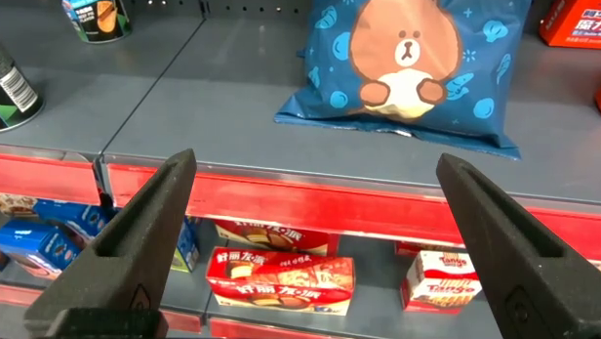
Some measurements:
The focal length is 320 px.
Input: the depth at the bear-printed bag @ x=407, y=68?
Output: 0.264 m
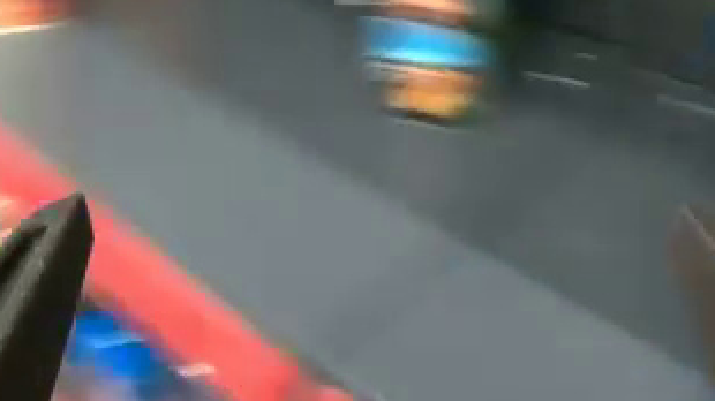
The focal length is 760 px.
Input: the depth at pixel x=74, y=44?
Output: 0.571 m
